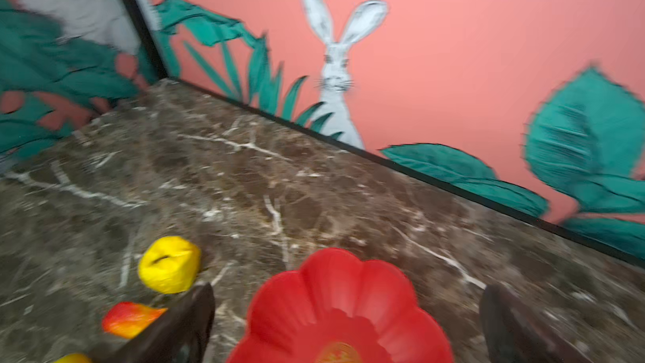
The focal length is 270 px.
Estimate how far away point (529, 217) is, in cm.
49.8
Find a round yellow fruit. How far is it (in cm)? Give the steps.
Pixel: (170, 263)
Opposite edges: (145, 252), (195, 277)
Span in the image = √((195 - 145)² + (277 - 252)²) = 56 px
Actual span ≈ 7.3 cm
Depth = focal length · actual span / span in the image = 270 · 7.3 / 56 = 35.2 cm
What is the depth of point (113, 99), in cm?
63.2
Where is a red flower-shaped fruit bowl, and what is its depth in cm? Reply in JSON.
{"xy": [336, 318], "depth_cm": 36.9}
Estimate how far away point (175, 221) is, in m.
0.451
